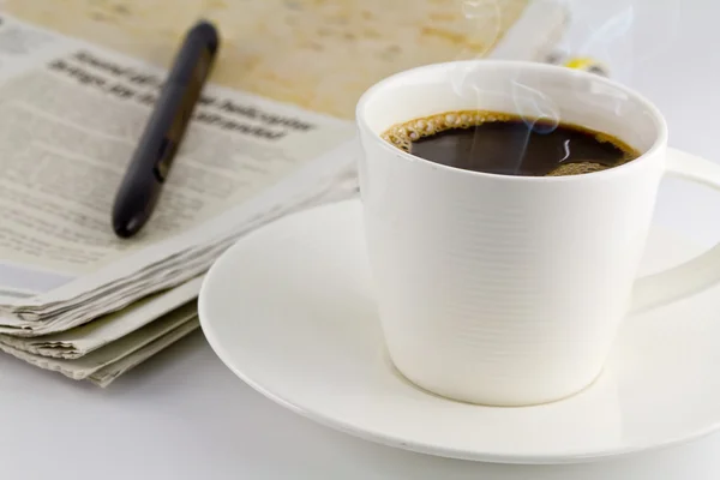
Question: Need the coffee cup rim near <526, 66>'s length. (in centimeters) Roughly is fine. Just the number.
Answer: 8

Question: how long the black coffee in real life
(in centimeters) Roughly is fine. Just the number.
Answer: 7

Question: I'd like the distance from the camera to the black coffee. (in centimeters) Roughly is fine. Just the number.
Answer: 40

